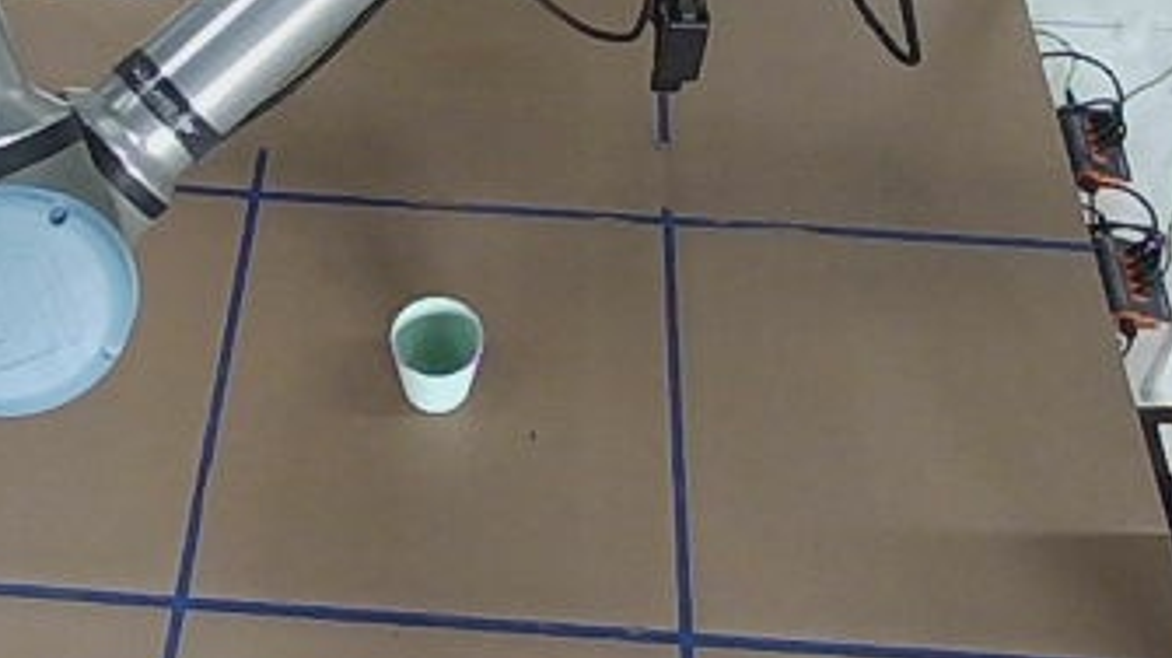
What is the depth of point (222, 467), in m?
1.09
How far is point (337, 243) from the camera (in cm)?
122.2
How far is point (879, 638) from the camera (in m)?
1.01
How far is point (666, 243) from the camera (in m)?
1.23
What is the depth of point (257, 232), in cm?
123.0
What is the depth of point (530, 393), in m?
1.13
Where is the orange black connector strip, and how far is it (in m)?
(1131, 264), 1.287 m
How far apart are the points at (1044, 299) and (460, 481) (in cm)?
56.8
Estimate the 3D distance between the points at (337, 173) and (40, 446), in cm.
38.1
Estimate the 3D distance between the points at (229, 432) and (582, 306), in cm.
33.8
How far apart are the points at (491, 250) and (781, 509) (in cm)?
35.0
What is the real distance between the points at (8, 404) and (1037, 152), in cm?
106.2
